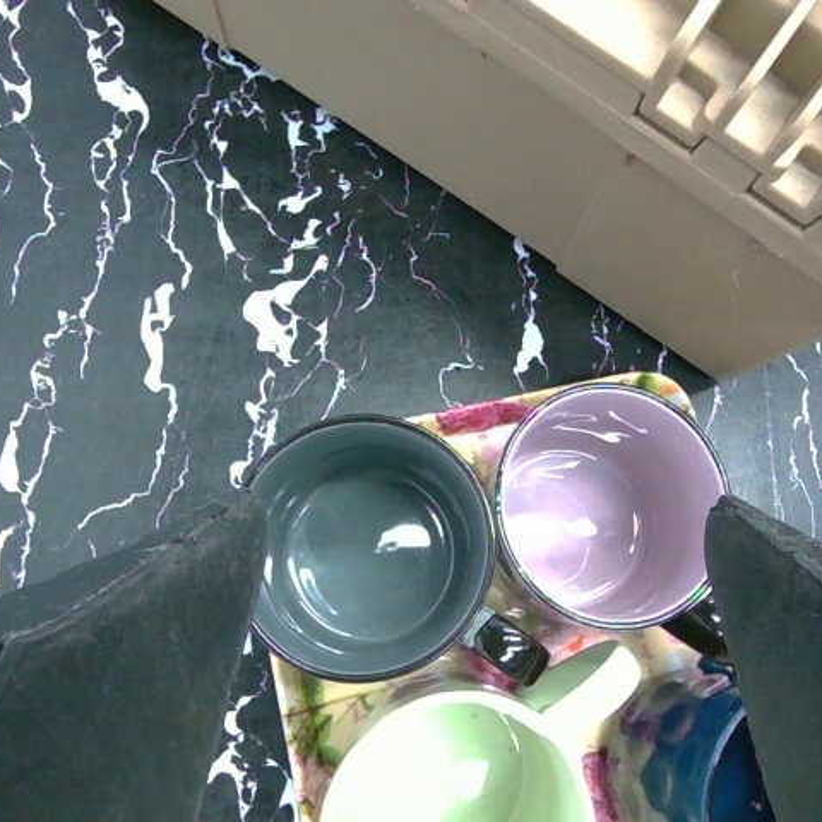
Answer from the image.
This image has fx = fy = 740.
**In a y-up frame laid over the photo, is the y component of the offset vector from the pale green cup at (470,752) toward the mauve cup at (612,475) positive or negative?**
positive

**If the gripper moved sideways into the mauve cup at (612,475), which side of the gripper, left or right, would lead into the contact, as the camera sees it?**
right

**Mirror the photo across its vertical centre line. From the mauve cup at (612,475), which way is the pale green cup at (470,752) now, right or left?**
right

